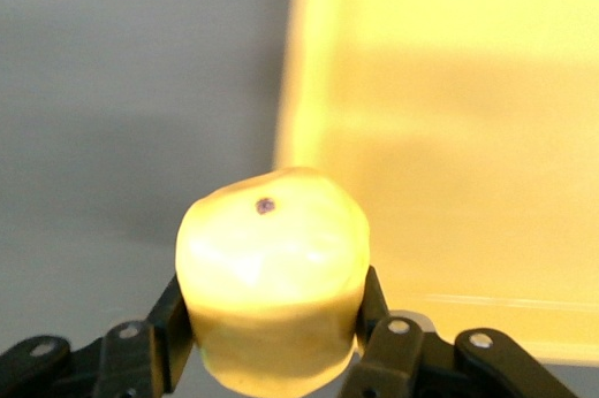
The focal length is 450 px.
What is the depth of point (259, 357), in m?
0.14
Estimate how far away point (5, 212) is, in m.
0.28
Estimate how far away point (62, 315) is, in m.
0.32
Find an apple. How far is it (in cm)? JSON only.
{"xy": [272, 249], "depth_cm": 12.5}
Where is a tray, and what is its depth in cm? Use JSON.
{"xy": [477, 70], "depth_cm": 25.4}
